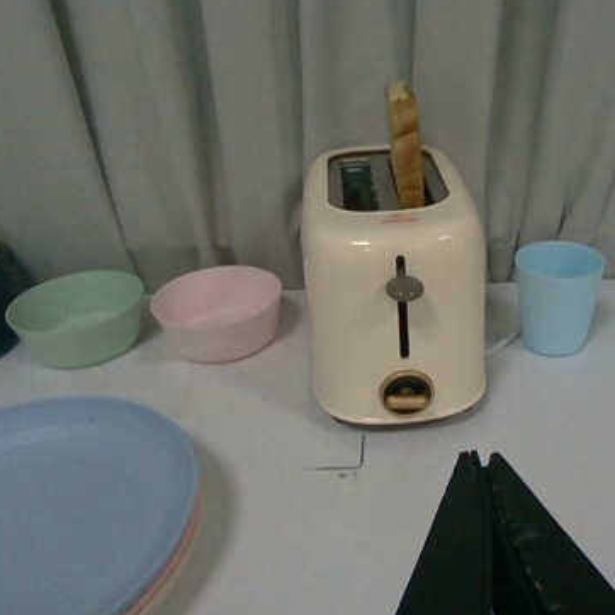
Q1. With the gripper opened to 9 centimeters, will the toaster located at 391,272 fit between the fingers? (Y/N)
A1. N

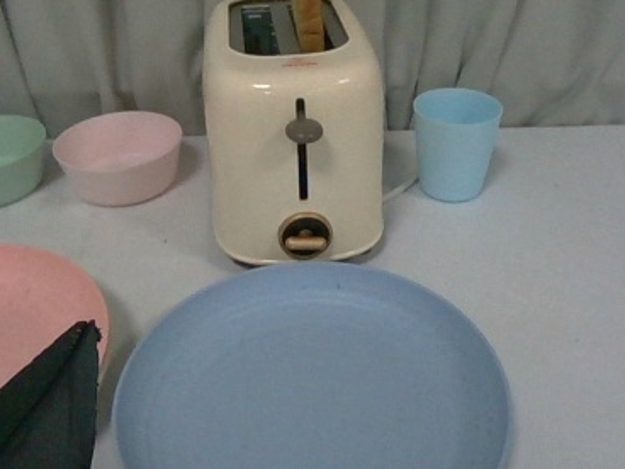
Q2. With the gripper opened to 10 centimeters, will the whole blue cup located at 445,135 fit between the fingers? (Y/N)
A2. Y

